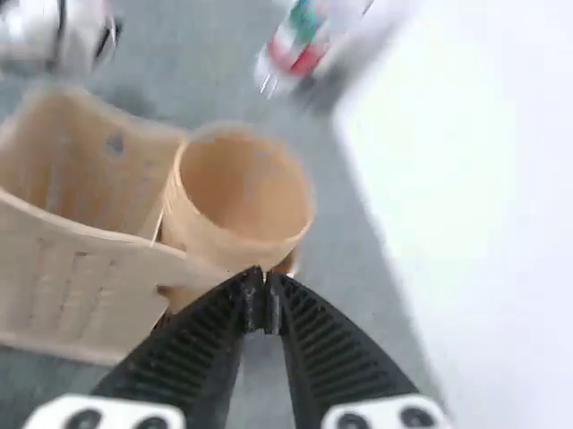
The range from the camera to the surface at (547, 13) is 13.9 inches.
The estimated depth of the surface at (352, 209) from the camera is 21.0 inches.
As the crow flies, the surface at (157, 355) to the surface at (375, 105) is 18.6 inches.
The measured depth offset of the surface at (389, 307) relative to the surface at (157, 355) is 15.7 inches.
